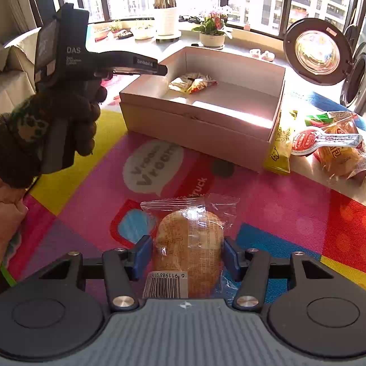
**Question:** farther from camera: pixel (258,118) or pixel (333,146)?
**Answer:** Pixel (258,118).

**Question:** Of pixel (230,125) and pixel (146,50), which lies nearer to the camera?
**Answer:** Pixel (230,125).

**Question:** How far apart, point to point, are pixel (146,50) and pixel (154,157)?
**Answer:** 215.6 cm.

